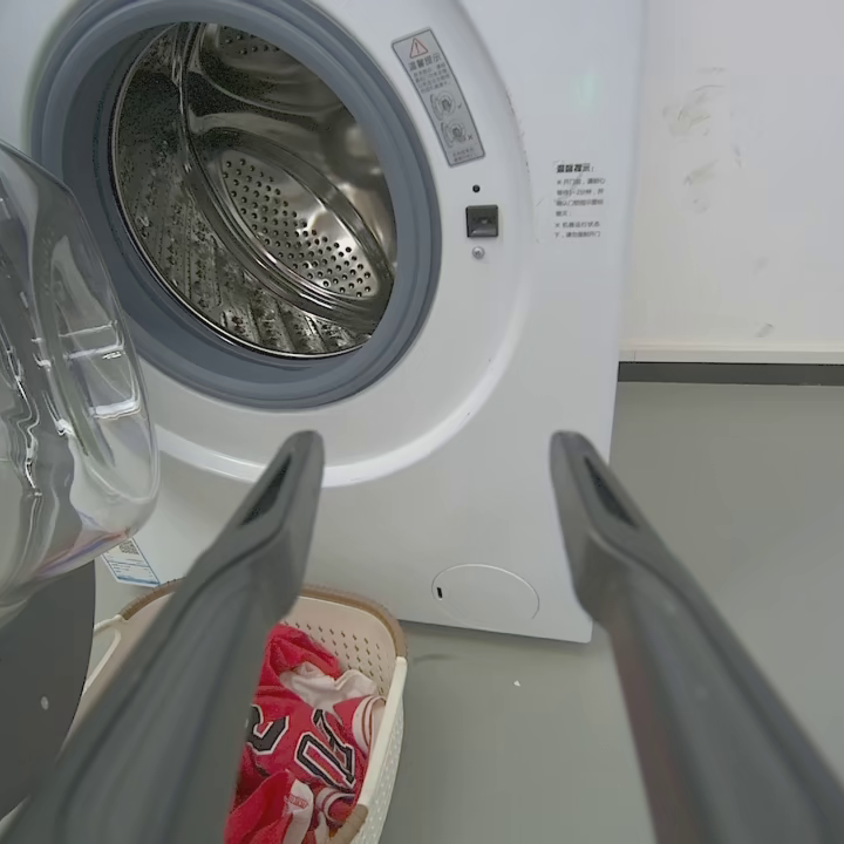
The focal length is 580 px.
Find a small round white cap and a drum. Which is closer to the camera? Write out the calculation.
Small round white cap: pixel (483, 591), depth ~ 60.5 cm
Drum: pixel (265, 198), depth ~ 82.4 cm
Depths: 60.5 < 82.4
Closer to the camera: small round white cap
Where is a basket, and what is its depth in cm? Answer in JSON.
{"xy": [373, 633], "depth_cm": 55.7}
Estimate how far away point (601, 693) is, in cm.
60.5
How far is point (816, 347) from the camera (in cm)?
98.0
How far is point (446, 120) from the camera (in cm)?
37.2
